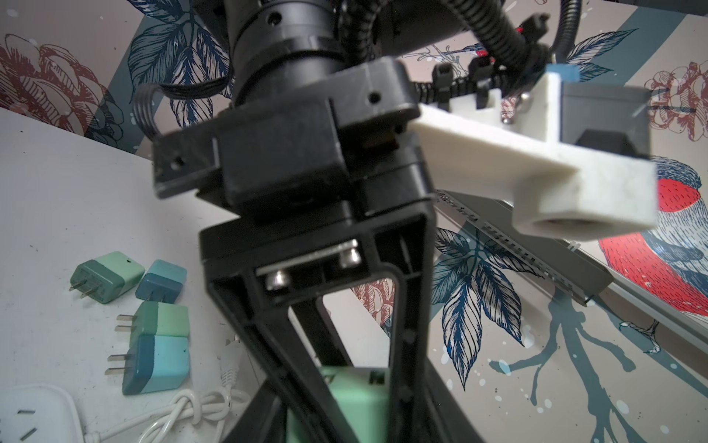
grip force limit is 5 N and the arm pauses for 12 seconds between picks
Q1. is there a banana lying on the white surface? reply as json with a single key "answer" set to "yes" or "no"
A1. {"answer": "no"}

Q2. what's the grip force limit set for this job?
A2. 5 N

Q3. Is the spot at pixel (562, 23) nearer to the point the photo was taken from than the loose plugs at (160, 326)?
A3. Yes

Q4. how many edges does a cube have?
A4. 12 edges

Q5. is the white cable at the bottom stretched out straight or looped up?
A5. it's looped up in a loose bundle.

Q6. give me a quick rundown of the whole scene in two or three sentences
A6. a black robot gripper hangs over a white surface, with a pale green object between its fingers. some green and blue plug adapters sit on the left, near a white cable and part of a white socket unit. the surface behind has a printed pattern of leaves, flowers and a red and blue bird-like shape.

Q7. How far away from the viewer does the green plug at (342, 397) sit (centimeters)?
A7. About 7.7 cm.

Q8. What distance is the spot at pixel (620, 330) from the camera at (centimeters)?
A8. Approximately 47.9 cm.

